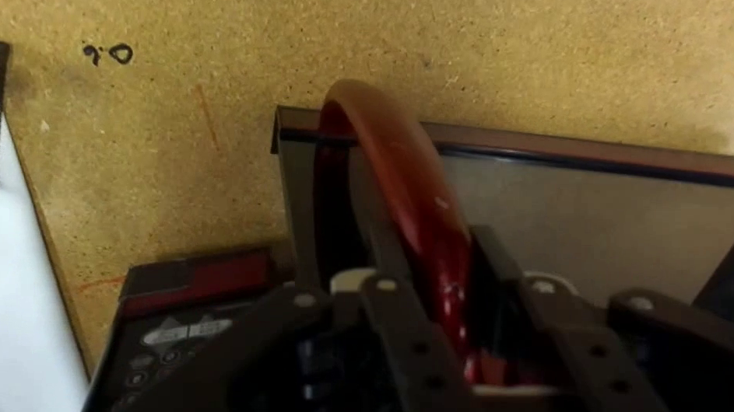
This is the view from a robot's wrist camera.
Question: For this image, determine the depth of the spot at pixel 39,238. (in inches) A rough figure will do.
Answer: Around 15 in

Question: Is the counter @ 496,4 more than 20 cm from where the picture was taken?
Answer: Yes

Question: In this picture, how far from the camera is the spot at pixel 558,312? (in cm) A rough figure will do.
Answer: Around 12 cm

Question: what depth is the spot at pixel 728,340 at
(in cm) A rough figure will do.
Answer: Around 11 cm

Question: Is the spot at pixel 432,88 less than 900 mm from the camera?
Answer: Yes

